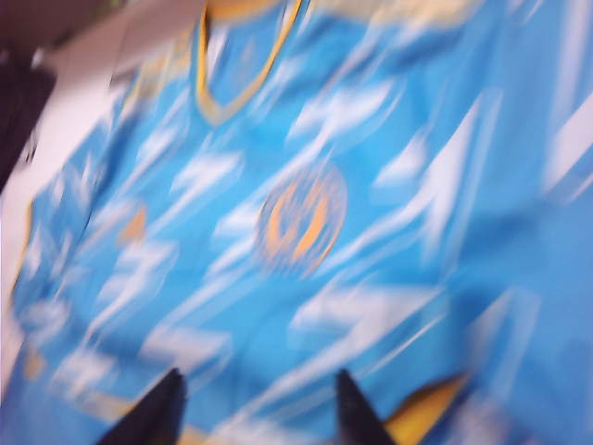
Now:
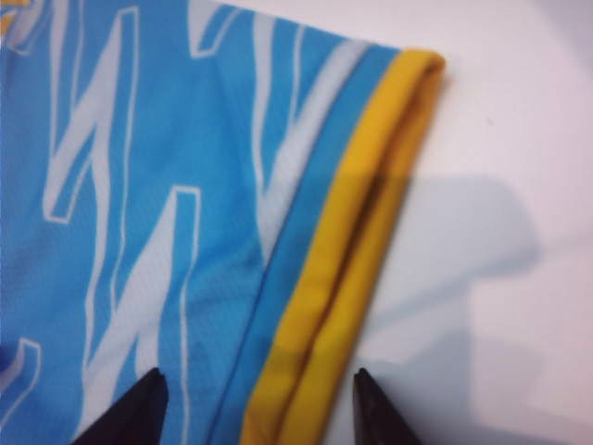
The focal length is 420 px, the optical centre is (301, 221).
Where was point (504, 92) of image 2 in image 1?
out of view
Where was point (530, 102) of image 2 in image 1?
out of view
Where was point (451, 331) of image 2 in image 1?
out of view
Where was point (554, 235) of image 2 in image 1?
out of view
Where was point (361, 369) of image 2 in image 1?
on the gripper
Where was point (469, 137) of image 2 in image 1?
out of view
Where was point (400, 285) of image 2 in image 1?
out of view
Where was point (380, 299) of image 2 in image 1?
out of view
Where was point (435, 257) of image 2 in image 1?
out of view
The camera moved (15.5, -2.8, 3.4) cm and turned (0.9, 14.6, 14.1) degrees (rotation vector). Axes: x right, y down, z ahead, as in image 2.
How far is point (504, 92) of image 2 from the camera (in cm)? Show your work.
Same point in image 1: out of view, so can't triangulate
Depth by eye ≈ 10.7 cm
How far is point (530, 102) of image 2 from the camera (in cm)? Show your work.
Same point in image 1: out of view, so can't triangulate
Depth by eye ≈ 10.4 cm
